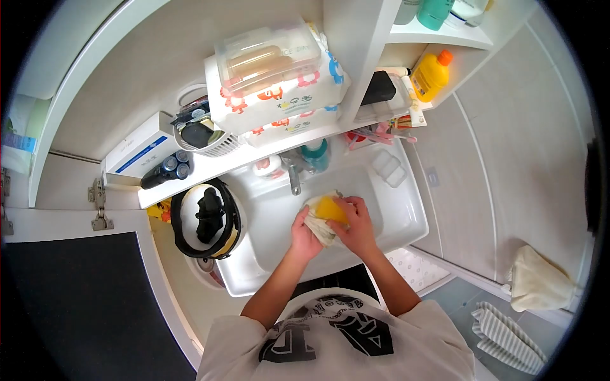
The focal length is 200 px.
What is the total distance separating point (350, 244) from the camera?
43.7 cm

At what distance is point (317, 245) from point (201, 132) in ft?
1.20

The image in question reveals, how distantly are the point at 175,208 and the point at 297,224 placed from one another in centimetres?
37.7

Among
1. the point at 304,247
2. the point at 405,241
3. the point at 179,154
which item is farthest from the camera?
the point at 405,241

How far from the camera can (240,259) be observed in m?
0.69

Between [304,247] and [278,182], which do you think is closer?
[304,247]

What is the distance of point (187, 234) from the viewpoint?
0.54 m

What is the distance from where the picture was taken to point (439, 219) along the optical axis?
55.5cm

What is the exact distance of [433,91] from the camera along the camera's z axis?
28.3 centimetres

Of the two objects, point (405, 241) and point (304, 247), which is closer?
point (304, 247)

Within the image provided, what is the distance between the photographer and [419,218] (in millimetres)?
629

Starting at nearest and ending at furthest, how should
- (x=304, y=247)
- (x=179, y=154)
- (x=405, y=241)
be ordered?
1. (x=179, y=154)
2. (x=304, y=247)
3. (x=405, y=241)

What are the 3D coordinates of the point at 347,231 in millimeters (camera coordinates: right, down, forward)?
(112, 108, 447)

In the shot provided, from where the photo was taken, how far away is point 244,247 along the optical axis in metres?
0.69

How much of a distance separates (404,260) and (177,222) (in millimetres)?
1608

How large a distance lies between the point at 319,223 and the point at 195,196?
0.41 m

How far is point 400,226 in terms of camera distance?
2.151 feet

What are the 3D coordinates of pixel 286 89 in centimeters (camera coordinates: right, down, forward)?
(-1.4, -9.9, 18.4)

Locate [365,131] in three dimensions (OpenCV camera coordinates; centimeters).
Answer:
(19.4, -16.4, 54.7)

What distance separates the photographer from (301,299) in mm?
531

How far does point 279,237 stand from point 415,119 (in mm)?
613

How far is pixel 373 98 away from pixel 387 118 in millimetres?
54
